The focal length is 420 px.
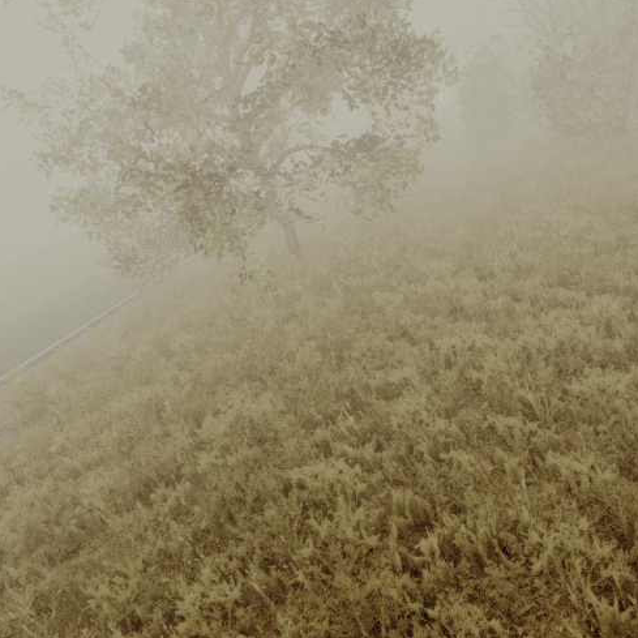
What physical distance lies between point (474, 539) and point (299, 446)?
7.11 feet

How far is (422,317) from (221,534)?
4.31 metres

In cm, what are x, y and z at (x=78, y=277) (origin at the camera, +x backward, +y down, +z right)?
(-2309, -241, -1354)

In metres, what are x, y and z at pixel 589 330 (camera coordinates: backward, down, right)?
(-5.10, 0.12, 3.23)

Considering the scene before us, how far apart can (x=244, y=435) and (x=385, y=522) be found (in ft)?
7.60

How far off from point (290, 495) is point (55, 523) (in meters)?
3.01

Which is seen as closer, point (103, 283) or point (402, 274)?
point (402, 274)

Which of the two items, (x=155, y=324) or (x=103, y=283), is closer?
(x=155, y=324)

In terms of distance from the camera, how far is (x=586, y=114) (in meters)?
12.4

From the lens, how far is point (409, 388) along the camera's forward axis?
5.42m

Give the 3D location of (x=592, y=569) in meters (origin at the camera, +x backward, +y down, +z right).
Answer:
(-3.40, 1.89, 2.09)

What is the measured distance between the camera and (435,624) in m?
3.17

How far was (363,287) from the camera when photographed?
30.3ft

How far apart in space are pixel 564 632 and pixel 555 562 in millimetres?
448

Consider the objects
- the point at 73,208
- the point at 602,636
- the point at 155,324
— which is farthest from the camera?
the point at 155,324

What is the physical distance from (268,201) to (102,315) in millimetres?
6641

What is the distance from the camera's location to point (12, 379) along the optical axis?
10.8m

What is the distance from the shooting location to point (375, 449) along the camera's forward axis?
16.4 ft

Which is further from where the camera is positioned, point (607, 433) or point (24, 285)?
point (24, 285)

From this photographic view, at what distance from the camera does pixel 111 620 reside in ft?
13.1

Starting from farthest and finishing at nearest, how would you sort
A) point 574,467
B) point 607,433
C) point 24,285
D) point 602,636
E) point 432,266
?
point 24,285
point 432,266
point 607,433
point 574,467
point 602,636

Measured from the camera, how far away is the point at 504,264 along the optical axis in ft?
25.7

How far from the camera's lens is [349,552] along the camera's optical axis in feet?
12.3
